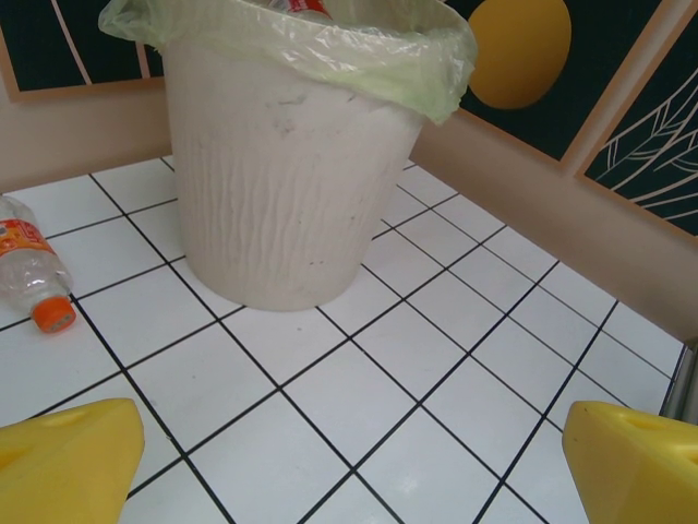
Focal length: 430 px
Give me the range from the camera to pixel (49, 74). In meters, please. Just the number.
0.480

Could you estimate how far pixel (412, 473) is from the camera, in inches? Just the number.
15.0

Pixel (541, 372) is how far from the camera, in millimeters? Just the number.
501

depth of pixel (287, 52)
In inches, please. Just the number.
10.7

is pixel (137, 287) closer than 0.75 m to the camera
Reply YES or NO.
YES

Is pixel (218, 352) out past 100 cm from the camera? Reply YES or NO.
NO

